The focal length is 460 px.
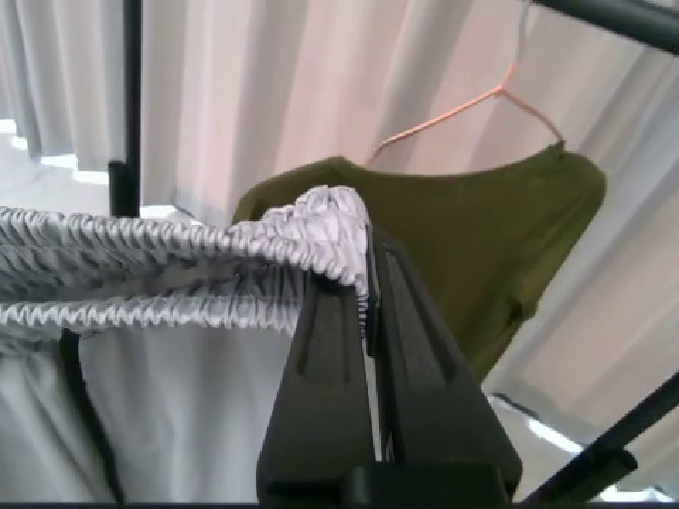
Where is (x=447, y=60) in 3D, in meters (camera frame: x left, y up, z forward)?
(-0.251, 0.455, 1.080)

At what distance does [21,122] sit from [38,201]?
1.312 feet

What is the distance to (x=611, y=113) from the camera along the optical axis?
960 millimetres

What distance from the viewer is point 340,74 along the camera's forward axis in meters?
1.220

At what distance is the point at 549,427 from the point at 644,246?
2.181 ft

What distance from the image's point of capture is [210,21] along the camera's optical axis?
1.316 meters

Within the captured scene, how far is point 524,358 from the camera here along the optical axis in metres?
1.285

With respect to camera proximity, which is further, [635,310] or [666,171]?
[635,310]

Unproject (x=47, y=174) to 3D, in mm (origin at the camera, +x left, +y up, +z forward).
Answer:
(1150, 315, 1739)

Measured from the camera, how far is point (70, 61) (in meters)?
1.552

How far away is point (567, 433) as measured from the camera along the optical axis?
4.622 ft

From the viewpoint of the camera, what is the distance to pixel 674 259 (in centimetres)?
104.1

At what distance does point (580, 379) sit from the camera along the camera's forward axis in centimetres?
129.6

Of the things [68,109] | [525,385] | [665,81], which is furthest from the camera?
[68,109]

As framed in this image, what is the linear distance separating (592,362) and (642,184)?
522 mm

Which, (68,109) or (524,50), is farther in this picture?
(68,109)

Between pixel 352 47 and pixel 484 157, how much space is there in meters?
0.434

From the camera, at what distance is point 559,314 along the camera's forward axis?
118.2 cm

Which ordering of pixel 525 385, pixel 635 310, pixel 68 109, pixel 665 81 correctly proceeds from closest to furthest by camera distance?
pixel 665 81, pixel 635 310, pixel 525 385, pixel 68 109

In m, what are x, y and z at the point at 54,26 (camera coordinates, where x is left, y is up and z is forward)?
(0.982, 0.788, 1.519)

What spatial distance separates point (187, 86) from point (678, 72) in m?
1.308

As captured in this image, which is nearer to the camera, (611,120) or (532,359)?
(611,120)

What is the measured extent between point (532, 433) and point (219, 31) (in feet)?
4.964
